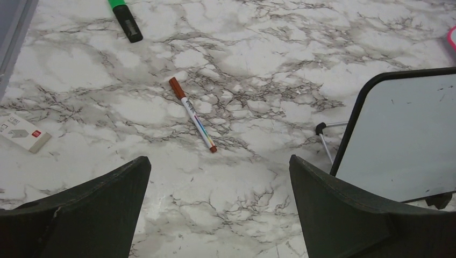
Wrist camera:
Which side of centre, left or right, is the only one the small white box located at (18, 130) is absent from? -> Right.
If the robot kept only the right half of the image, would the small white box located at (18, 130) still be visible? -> No.
